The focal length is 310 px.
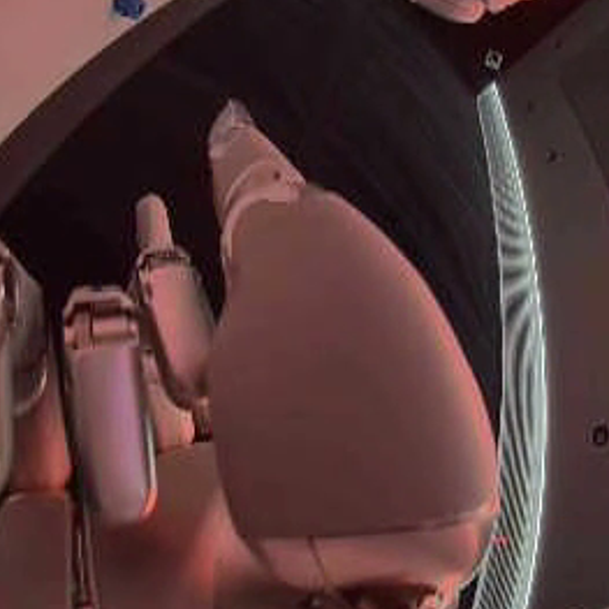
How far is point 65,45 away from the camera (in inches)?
5.56

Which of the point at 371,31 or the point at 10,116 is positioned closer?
the point at 10,116

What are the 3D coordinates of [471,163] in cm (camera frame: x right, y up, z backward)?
(103.0, 64.0, -168.9)

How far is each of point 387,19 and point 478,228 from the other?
3.739 ft

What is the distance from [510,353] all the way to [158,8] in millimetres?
1611

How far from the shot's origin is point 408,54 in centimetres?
159.6

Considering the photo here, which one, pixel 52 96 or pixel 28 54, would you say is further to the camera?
pixel 52 96

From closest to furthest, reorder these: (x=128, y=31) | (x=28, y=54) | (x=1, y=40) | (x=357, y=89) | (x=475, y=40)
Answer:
(x=1, y=40)
(x=28, y=54)
(x=128, y=31)
(x=357, y=89)
(x=475, y=40)

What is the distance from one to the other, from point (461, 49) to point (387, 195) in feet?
6.564

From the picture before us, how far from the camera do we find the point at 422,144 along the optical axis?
4.449ft

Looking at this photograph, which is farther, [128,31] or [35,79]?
[128,31]

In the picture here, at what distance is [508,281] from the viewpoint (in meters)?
1.459

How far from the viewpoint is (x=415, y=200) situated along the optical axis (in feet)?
3.935

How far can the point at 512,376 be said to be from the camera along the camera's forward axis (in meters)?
1.273

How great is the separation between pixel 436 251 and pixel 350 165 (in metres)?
0.476

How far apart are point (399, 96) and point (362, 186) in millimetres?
646

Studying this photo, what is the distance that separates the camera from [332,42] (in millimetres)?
1121

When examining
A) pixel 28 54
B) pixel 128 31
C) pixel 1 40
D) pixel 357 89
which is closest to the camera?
pixel 1 40

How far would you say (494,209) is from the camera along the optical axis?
1.690m

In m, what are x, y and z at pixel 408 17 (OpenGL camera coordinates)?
(0.849, 1.634, -1.858)

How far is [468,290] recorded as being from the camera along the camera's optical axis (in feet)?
4.270

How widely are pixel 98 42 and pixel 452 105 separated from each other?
2172 millimetres

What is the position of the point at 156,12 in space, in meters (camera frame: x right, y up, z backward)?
(-0.144, 0.241, -0.236)
